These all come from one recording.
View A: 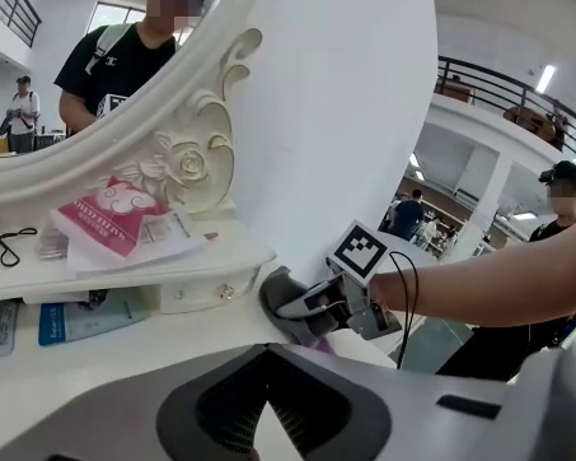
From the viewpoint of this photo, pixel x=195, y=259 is 22.1cm away.
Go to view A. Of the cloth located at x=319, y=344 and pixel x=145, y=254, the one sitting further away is the cloth located at x=319, y=344.
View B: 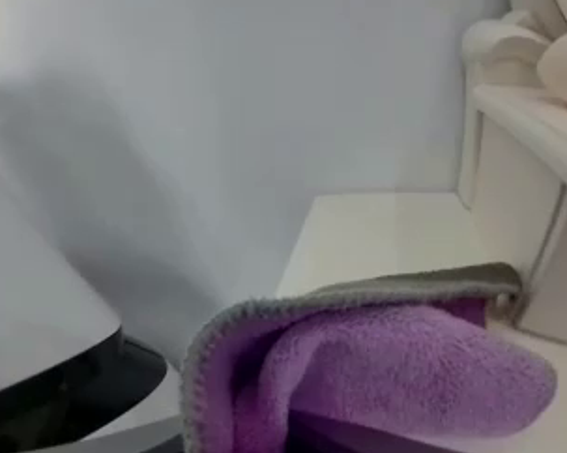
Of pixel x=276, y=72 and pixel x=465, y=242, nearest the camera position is pixel x=465, y=242.
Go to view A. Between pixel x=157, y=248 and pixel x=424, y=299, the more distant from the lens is pixel x=424, y=299.
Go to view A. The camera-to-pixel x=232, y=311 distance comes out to 28.1cm.
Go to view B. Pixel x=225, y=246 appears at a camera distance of 31.6cm.
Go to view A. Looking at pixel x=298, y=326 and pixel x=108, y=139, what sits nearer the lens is pixel x=108, y=139.
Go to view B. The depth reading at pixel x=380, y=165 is 22.9cm.
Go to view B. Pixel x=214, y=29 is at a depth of 20.1cm.
